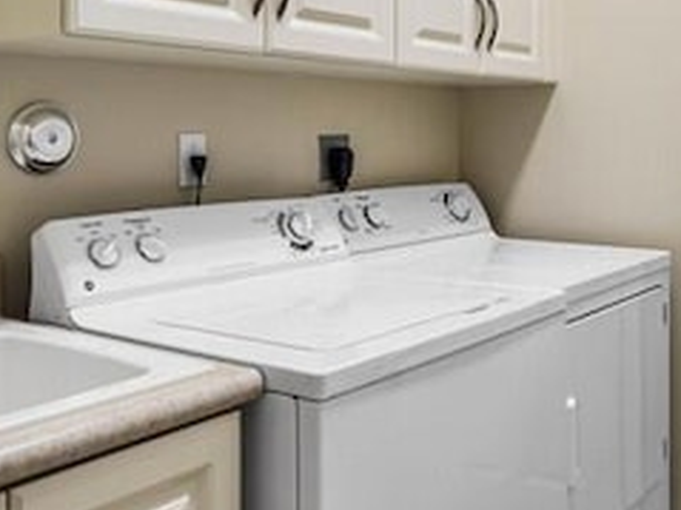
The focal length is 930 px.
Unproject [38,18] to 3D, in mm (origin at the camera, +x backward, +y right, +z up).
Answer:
(-1401, -446, 355)

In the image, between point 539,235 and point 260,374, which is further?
point 539,235

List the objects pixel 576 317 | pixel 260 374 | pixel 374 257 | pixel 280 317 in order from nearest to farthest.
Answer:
pixel 260 374 < pixel 280 317 < pixel 576 317 < pixel 374 257

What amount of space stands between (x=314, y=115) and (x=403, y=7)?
0.41m

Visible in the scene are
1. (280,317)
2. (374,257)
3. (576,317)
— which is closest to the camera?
(280,317)

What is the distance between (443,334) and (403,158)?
120 centimetres

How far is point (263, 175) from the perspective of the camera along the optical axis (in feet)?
7.09

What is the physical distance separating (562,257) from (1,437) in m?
1.53

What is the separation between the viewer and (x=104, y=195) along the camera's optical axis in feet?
6.05

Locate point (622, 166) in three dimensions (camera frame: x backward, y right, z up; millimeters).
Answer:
(-2444, 764, 238)

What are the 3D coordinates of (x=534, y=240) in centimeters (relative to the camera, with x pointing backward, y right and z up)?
(-263, 56, 4)

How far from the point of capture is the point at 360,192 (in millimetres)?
2338

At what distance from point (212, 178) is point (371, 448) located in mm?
907

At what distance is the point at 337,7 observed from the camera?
5.88ft

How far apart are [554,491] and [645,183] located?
0.97 metres

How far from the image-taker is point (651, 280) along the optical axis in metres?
2.22

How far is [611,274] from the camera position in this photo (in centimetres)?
202

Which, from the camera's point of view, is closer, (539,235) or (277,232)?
(277,232)

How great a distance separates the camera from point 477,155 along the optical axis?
9.01 feet

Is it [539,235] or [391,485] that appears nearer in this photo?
[391,485]

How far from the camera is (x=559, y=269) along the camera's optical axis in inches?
81.9

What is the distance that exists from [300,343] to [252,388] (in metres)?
0.14

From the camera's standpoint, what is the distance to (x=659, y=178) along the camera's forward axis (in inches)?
93.8
